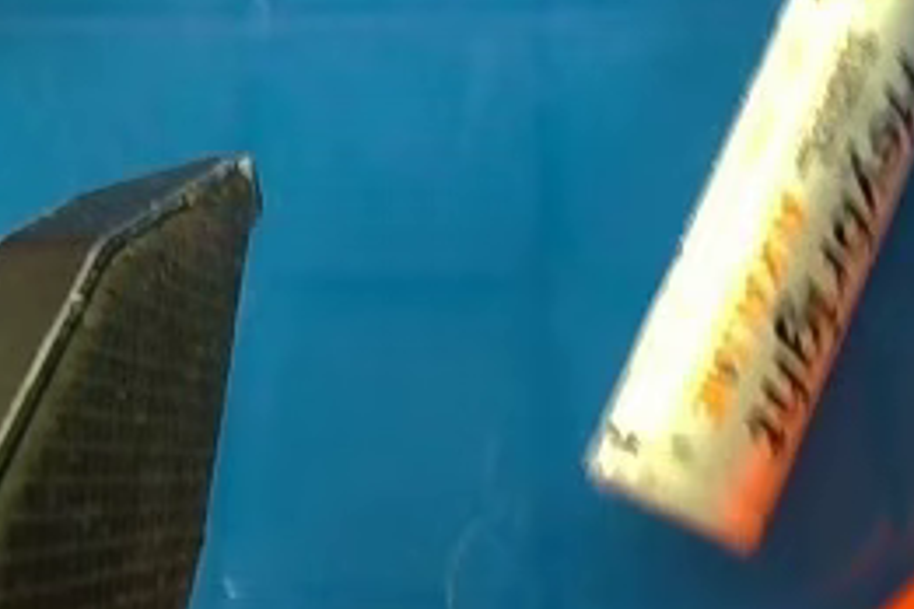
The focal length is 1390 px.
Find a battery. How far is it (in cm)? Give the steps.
Position in the image: (751, 306)
Endpoints: (702, 199), (867, 268)
Size in pixels = sqrt((867 - 702)^2 + (268 - 199)^2) = 179 px
Real size: about 1.8 cm
Distance from the camera = focal length * real size / size in pixels = 1390 * 1.8 / 179 = 14.0 cm
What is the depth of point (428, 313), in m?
0.152
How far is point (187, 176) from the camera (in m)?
0.102
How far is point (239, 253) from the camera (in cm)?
10.2
